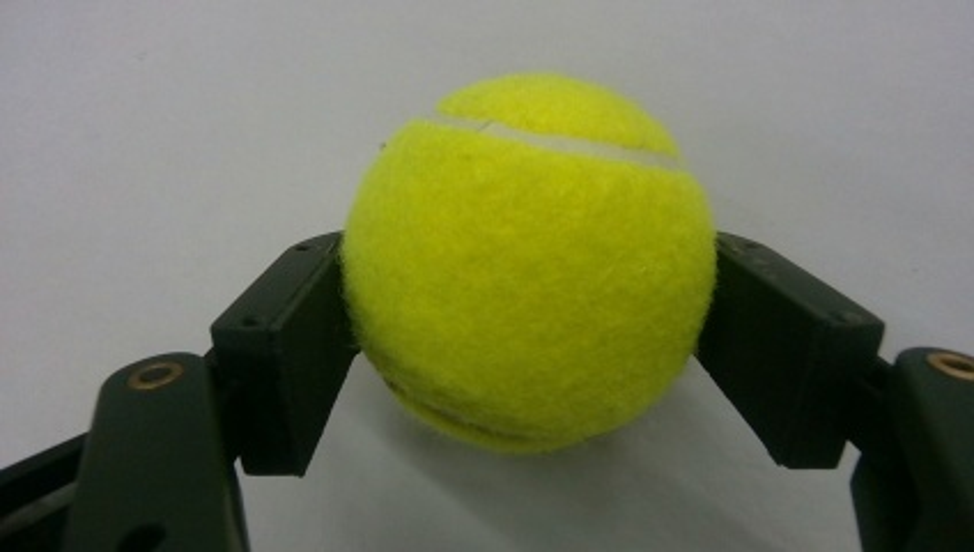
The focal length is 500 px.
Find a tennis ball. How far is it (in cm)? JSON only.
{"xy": [529, 258], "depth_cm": 7.0}
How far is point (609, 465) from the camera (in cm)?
11.2
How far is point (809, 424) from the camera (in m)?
0.074
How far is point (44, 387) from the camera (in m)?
0.126
